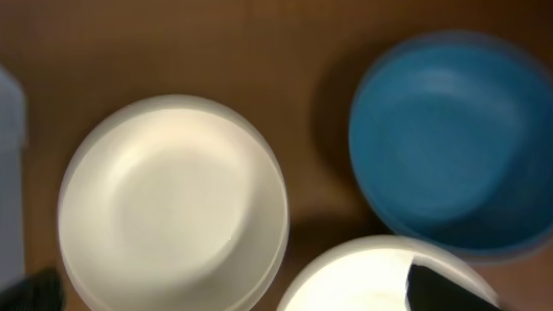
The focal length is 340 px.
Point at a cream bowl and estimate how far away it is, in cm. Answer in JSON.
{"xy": [174, 214], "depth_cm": 34.5}
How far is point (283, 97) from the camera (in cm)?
37.1
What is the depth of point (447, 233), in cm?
32.3
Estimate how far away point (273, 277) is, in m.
0.311
